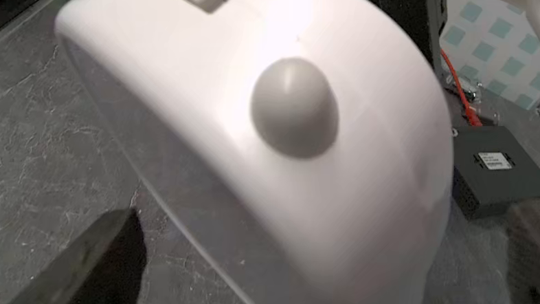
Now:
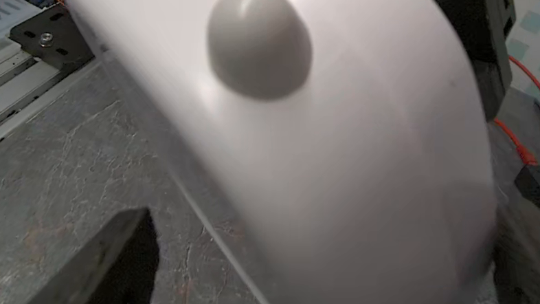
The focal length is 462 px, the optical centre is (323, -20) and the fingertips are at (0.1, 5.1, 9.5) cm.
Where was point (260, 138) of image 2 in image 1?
[299, 189]
